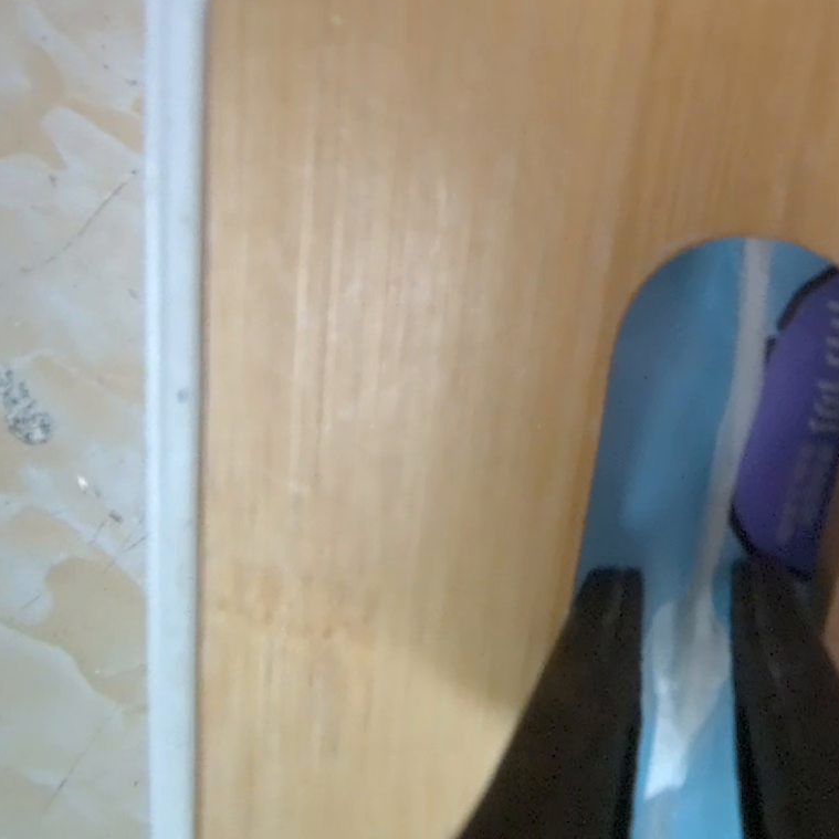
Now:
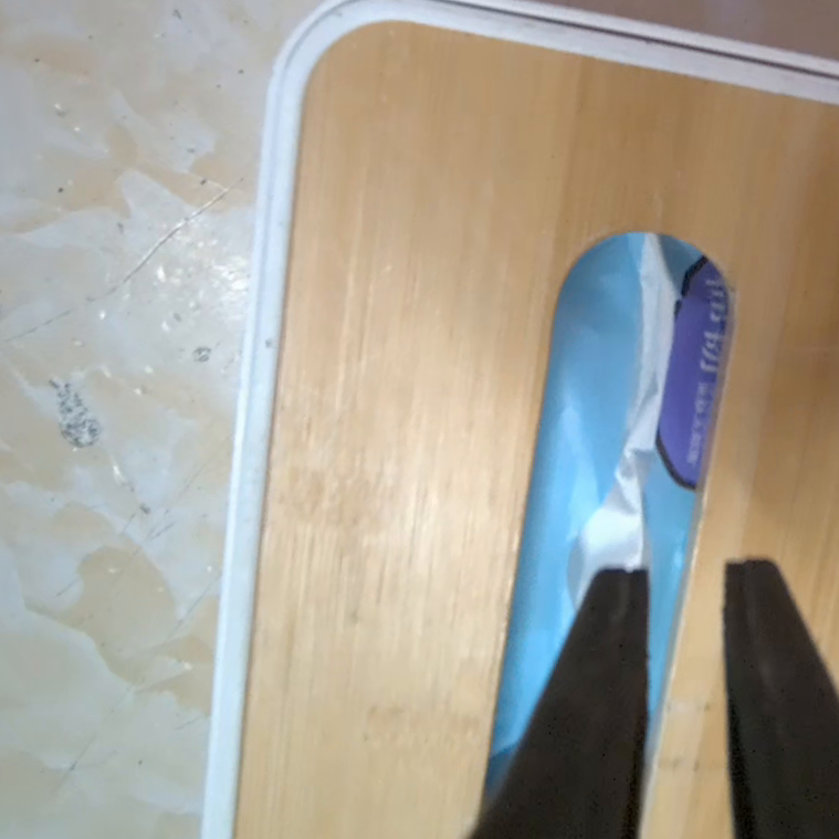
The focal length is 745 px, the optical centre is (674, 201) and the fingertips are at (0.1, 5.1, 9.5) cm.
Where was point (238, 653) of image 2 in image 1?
[179, 787]
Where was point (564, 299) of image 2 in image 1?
[627, 335]
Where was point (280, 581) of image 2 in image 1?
[229, 705]
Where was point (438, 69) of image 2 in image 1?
out of view
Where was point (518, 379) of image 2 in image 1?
[557, 453]
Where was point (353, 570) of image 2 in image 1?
[329, 692]
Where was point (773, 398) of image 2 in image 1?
out of view
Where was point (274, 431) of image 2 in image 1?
[203, 515]
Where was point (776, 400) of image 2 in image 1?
out of view
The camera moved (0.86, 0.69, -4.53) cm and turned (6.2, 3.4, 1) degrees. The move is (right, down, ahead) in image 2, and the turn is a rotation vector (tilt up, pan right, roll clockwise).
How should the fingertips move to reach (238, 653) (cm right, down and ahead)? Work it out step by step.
In image 1: (179, 787)
Lens distortion: small
Corrected for the turn = (179, 787) rotated by (-6.2, -3.4, -1) degrees = (69, 973)
Shift in y = 973 - 653 = 320 px
Pixels from centre = 973 - 201 = 772 px
Depth = (focal length × move down - pixels from centre × move ahead) / shift = (745 × 0.69 - 772 × (-4.53)) / 320 = (514.05 - (-3497.16)) / 320 = 4011.21 / 320 = 12.5 cm
Right of the camera ≈ -7.4 cm
Down from the camera ≈ 7.1 cm
From the fingertips = (right, down, depth) - fingertips = (-7.4, 7.1, 12.5) - (0.1, 5.1, 9.5) = (-7.5, 2.0, 3.0) cm
Would closing now pinch that exact spot? no
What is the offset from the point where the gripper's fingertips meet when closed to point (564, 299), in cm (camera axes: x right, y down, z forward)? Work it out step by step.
In image 1: (627, 335)
Lens distortion: small
Corrected for the turn = (627, 335) rotated by (-6.2, -3.4, -1) degrees = (584, 422)
Shift in y = 422 - 299 = 123 px
Pixels from centre = 422 - 201 = 221 px
Depth = (focal length × move down - pixels from centre × move ahead) / shift = (745 × 0.69 - 221 × (-4.53)) / 123 = (514.05 - (-1001.13)) / 123 = 1515.18 / 123 = 12.3 cm
Right of the camera = (x - centre x) × depth / focal length = (564 - 674) × 12.3 / 745 = -1.8 cm
Down from the camera = (y - centre y) × depth / focal length = (299 - 201) × 12.3 / 745 = 1.6 cm
From the fingertips = (right, down, depth) - fingertips = (-1.8, 1.6, 12.3) - (0.1, 5.1, 9.5) = (-1.9, -3.5, 2.8) cm
Would closing now pinch that exact spot? no
